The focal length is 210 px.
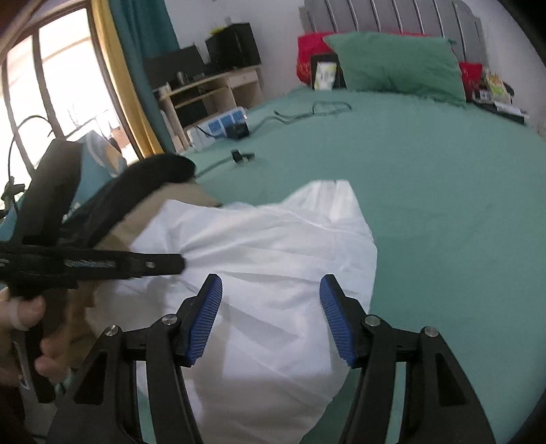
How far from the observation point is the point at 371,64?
668 millimetres

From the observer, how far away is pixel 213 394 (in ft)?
0.276

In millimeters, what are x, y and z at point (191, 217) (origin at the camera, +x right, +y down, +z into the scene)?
(-81, -9, 205)

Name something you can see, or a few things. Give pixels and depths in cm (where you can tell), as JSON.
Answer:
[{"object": "power strip", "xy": [225, 123], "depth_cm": 54.2}, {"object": "green pillow", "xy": [396, 65]}]

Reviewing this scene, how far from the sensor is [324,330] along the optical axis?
10.1cm

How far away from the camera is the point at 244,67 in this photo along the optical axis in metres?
1.294

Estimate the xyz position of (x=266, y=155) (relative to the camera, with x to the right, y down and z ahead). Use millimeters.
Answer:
(-8, -140, 397)

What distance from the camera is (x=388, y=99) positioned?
1.985ft

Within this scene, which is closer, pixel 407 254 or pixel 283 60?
pixel 407 254

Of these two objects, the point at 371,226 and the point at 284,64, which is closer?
the point at 371,226

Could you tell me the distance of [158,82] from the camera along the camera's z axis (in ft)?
3.729

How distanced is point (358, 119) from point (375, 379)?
1.856 ft

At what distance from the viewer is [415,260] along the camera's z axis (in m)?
0.158

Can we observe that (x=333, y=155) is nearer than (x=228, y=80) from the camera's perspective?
Yes

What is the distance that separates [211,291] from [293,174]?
25.3 cm

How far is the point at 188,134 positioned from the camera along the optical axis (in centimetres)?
50.6

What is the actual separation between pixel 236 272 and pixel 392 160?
29.1cm

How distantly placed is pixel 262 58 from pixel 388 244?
6.385ft
